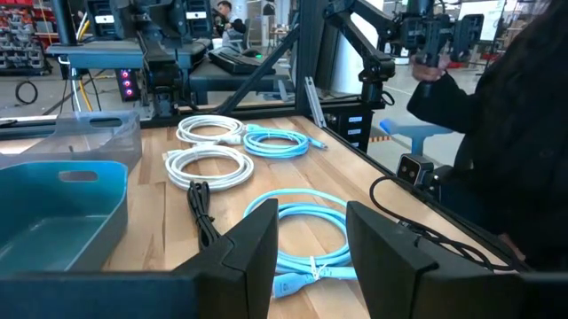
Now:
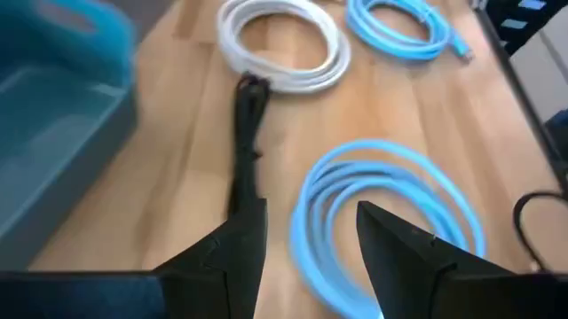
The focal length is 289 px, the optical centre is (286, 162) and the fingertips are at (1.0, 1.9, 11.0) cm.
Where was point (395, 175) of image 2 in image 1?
[301, 205]
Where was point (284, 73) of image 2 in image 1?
[215, 180]
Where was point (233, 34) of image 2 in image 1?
[178, 169]
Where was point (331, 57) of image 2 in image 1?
[241, 165]
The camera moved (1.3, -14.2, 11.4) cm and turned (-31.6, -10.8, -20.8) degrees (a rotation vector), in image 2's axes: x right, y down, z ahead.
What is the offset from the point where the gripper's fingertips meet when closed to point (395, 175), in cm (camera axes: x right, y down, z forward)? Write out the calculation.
Same point in image 1: (301, 205)
Lens distortion: small
Corrected for the turn = (301, 205) rotated by (31.6, 10.8, 20.8) degrees = (373, 55)
Disparity in y = 55 - 175 = -120 px
Pixels from centre = 55 - 162 = -107 px
Depth = (focal length * move down - pixels from centre * move ahead) / disparity = (289 * (-14.2) - (-107) * 11.4) / (-120) = (-4103.8 - (-1219.8)) / (-120) = -2884 / (-120) = 24.0 cm
Right of the camera = (x - centre x) * depth / focal length = (395 - 286) * 24.0 / 289 = 9.1 cm
Down from the camera = (y - centre y) * depth / focal length = (175 - 162) * 24.0 / 289 = 1.1 cm
From the fingertips = (right, down, depth) - fingertips = (9.1, 1.1, 24.0) - (1.0, 1.9, 11.0) = (8.1, -0.8, 13.0) cm
Between the fingers? no
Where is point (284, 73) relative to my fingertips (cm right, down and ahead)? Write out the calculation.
Same point in image 1: (215, 180)
Lens distortion: small
Corrected for the turn = (215, 180) rotated by (31.6, 10.8, 20.8) degrees = (295, -7)
Disparity in y = -7 - 73 = -80 px
Pixels from centre = -7 - 162 = -169 px
Depth = (focal length * move down - pixels from centre * move ahead) / disparity = (289 * (-14.2) - (-169) * 11.4) / (-80) = (-4103.8 - (-1926.6)) / (-80) = -2177.2 / (-80) = 27.2 cm
Right of the camera = (x - centre x) * depth / focal length = (284 - 286) * 27.2 / 289 = -0.2 cm
Down from the camera = (y - centre y) * depth / focal length = (73 - 162) * 27.2 / 289 = -8.4 cm
From the fingertips = (right, down, depth) - fingertips = (-0.2, -8.4, 27.2) - (1.0, 1.9, 11.0) = (-1.2, -10.3, 16.2) cm
Between the fingers? no
